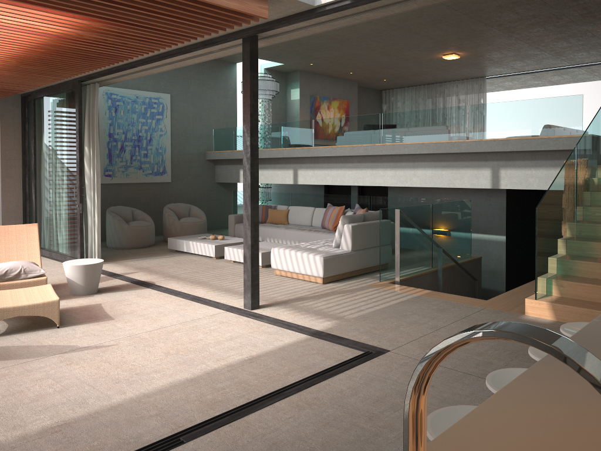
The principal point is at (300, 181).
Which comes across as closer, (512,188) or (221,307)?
(221,307)

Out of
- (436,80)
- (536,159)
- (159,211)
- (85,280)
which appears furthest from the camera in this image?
(436,80)

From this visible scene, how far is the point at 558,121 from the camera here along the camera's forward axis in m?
7.41

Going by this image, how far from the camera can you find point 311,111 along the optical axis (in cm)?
1489

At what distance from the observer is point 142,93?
11.6m

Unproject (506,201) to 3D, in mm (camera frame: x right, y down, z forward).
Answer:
(3854, 370, 9718)

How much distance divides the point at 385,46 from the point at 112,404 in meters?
10.1

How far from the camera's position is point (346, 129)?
1007 cm

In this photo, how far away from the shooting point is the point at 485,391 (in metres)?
3.51

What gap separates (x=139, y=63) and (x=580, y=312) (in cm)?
586

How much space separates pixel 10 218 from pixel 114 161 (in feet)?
7.61

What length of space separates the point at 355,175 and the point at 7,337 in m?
6.67

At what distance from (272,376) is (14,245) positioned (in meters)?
4.47

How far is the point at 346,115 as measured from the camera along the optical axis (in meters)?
16.0

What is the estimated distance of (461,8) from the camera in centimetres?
901

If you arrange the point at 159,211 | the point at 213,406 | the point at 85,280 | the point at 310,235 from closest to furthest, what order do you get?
1. the point at 213,406
2. the point at 85,280
3. the point at 310,235
4. the point at 159,211

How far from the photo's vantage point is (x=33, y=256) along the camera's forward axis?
6602 mm

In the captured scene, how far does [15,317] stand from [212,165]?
792 cm

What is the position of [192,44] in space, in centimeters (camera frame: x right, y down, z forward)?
(-124, -158, 596)

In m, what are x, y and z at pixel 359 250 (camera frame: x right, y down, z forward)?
(0.83, 0.96, 7.30)

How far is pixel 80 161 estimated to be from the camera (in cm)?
812

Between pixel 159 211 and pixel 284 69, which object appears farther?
pixel 284 69

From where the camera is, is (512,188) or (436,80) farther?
(436,80)
